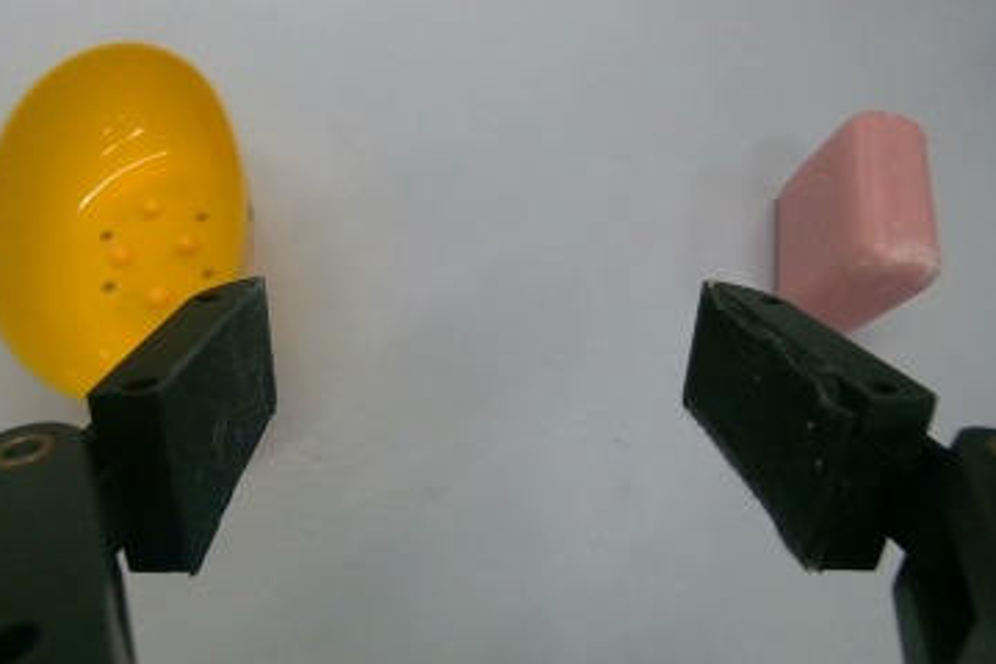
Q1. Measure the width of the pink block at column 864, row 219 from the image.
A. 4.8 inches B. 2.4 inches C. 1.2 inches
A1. B

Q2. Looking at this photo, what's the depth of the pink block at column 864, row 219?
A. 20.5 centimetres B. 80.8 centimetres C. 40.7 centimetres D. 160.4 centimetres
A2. A

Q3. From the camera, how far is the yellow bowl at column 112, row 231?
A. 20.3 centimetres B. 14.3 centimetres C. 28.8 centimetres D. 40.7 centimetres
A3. A

